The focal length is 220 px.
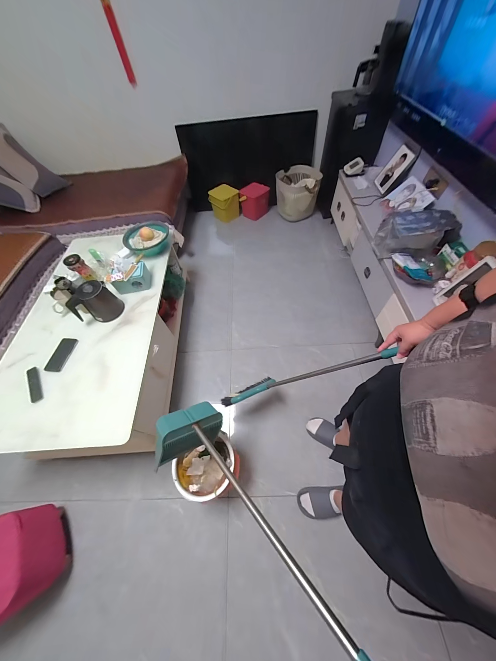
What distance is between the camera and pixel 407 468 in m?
0.330

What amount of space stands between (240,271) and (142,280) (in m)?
0.849

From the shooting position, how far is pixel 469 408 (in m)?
0.179

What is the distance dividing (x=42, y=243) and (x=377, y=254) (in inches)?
85.27

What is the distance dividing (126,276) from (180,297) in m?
0.418

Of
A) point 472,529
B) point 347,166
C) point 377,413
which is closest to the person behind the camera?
point 472,529

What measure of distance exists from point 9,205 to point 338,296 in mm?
2510

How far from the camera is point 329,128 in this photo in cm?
193.9

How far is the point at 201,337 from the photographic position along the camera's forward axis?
59.50 inches

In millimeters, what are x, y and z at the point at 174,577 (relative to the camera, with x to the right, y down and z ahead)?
(-308, 1029, 912)

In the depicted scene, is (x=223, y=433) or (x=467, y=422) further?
(x=223, y=433)

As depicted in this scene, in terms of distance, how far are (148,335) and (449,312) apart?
42.54 inches

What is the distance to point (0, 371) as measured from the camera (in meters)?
0.946

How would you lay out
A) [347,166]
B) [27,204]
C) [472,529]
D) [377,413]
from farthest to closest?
[347,166], [27,204], [377,413], [472,529]

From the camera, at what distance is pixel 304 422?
1186 millimetres

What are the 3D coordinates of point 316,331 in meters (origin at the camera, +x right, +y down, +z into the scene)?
(0.485, 0.008, 1.546)

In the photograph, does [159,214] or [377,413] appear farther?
[159,214]

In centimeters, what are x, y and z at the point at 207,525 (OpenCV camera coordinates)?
(-18.3, 88.3, 99.1)

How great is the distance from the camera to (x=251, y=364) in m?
1.412

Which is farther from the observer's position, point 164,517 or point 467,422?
point 164,517

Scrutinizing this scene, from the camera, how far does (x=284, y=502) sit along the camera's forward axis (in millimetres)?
1011

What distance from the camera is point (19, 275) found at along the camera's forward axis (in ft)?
4.498

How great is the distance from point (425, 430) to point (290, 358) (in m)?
1.212
